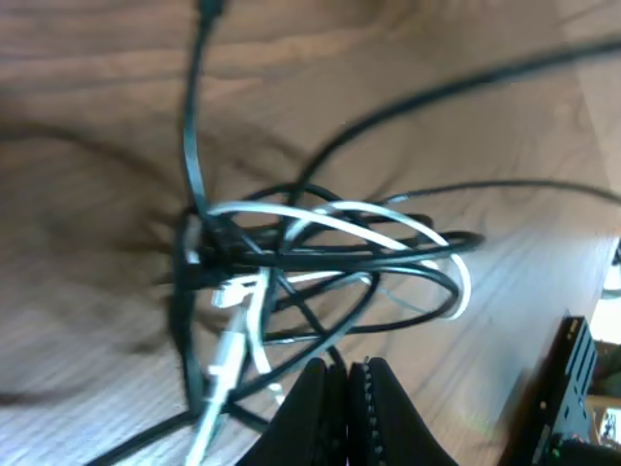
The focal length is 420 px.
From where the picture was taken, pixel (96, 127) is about 19.4 cm away.
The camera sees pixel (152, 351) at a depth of 19.7 cm.
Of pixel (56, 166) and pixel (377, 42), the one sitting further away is pixel (377, 42).
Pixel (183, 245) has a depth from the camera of 21.1 cm.
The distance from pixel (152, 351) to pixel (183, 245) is 5.1 cm.
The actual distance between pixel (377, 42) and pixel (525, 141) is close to 27.1 cm.
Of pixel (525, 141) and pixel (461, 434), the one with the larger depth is pixel (525, 141).
